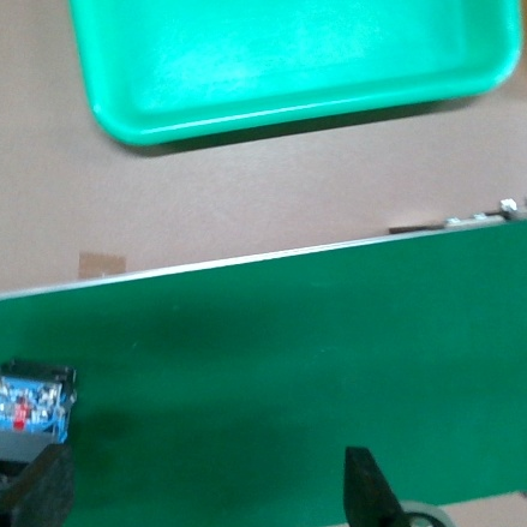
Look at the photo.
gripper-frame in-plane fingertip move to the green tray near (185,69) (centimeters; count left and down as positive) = 2.3, -18.0
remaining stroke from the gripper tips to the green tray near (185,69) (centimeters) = 14.0
